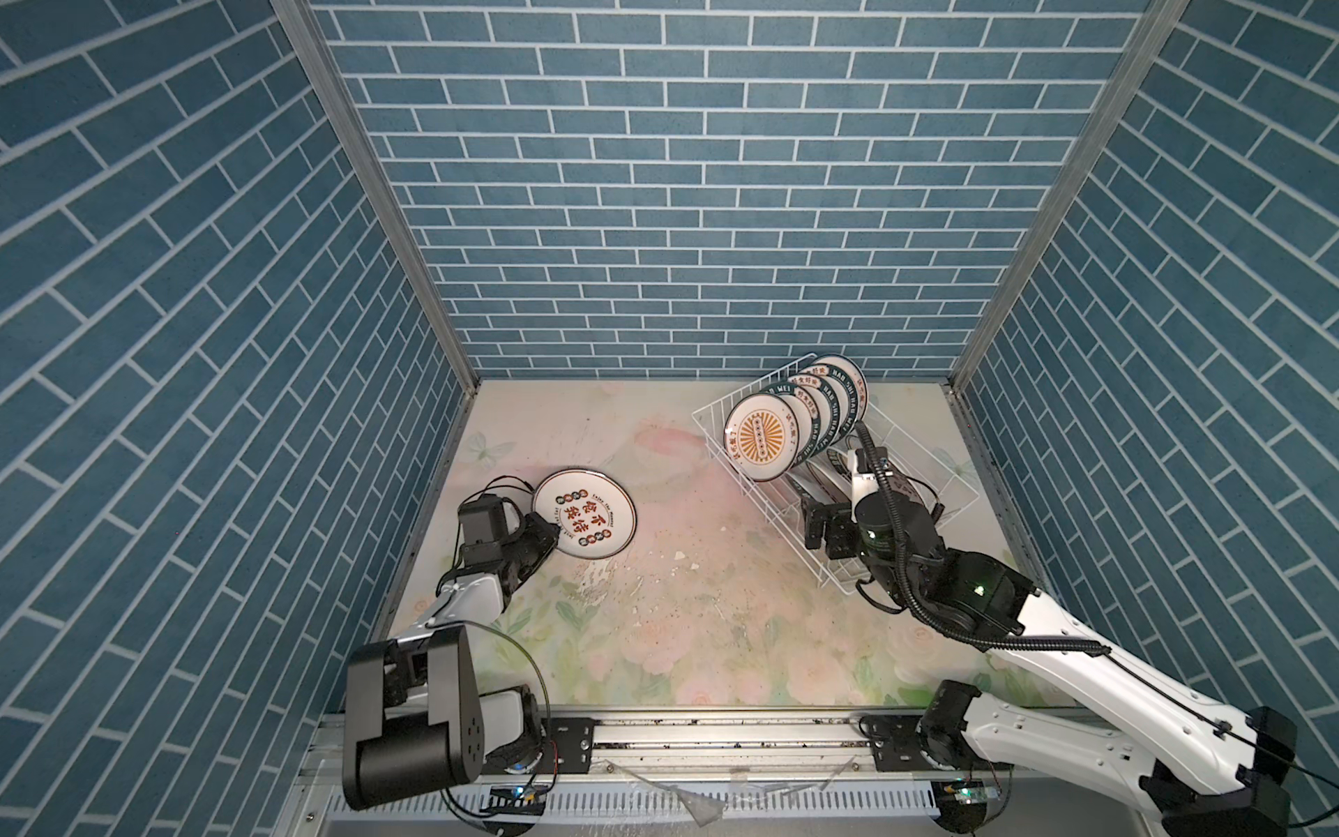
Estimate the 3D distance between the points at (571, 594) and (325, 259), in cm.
66.1
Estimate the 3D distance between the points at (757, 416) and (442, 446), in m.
0.710
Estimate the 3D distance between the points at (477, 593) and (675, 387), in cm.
74.4
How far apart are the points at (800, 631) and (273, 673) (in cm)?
76.5
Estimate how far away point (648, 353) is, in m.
1.214
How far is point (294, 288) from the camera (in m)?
0.722
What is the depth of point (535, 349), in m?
1.202
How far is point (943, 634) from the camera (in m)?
0.487
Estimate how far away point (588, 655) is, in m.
0.838
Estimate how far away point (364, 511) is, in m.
0.871
